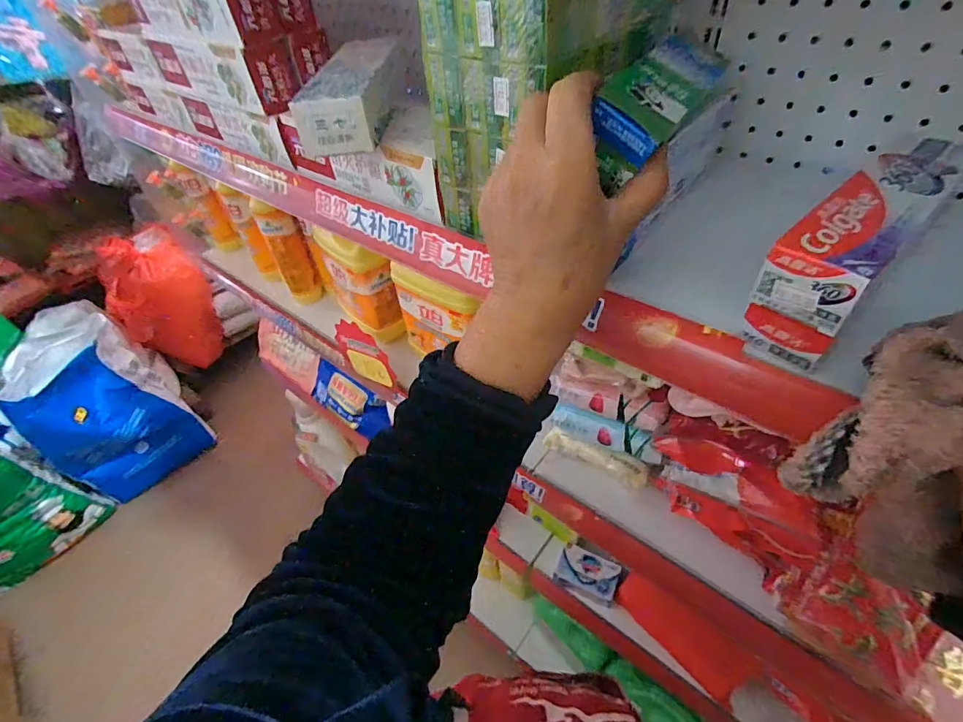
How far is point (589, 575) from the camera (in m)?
0.753
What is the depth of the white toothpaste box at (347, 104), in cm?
42.3
